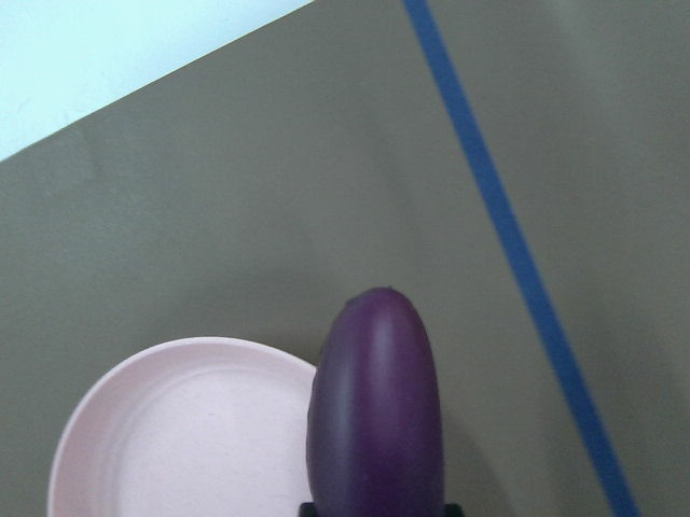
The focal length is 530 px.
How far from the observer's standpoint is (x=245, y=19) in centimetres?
28.1

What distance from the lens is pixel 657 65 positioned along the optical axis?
0.766ft

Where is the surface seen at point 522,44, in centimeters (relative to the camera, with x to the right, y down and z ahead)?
(6.1, -10.0, 24.6)

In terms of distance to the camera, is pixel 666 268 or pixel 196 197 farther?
pixel 196 197

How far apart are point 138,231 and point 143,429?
0.108 meters

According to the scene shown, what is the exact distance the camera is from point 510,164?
24.5 centimetres

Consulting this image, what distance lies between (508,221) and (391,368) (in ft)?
0.368

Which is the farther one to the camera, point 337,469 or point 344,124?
point 344,124

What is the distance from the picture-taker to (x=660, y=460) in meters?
0.229

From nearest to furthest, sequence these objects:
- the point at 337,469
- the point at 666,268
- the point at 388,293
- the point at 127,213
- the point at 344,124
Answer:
the point at 337,469 → the point at 388,293 → the point at 666,268 → the point at 344,124 → the point at 127,213

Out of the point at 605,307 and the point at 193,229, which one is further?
the point at 193,229

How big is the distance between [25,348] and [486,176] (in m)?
0.285

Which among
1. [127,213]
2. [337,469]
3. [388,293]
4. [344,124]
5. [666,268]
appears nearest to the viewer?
[337,469]

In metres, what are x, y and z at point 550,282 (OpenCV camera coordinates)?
(0.072, 0.011, 0.240)

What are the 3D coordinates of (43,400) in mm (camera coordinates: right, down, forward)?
(-205, 84, 308)

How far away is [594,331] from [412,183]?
4.24 inches

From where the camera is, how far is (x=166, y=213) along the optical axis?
0.286 meters

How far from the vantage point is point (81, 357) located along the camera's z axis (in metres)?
0.301

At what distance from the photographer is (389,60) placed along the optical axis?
25.9 cm

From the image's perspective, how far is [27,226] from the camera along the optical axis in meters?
0.309

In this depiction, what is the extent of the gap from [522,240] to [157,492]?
23.3 centimetres

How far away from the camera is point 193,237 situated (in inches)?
11.13

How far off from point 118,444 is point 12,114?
0.210 m
